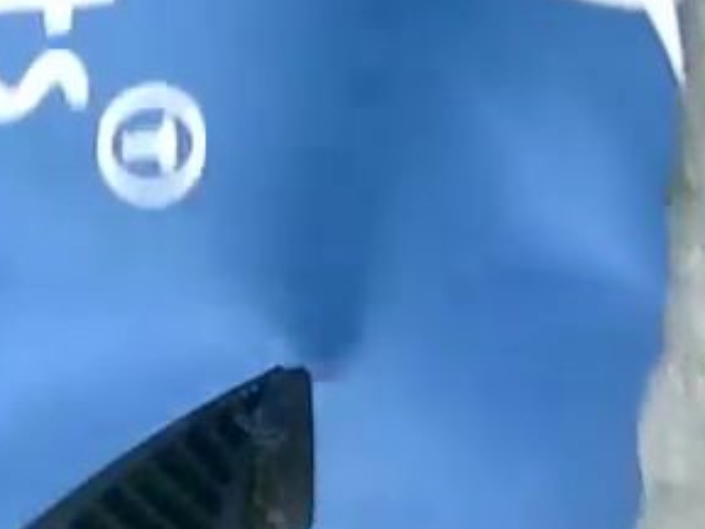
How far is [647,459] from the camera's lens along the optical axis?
0.185 meters

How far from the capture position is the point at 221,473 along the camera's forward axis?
0.113 meters

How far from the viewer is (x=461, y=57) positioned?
13.7 centimetres

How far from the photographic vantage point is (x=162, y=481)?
11.0cm

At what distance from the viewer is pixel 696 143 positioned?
0.152 meters

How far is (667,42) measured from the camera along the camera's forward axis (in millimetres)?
141

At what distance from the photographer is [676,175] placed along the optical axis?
0.152 metres
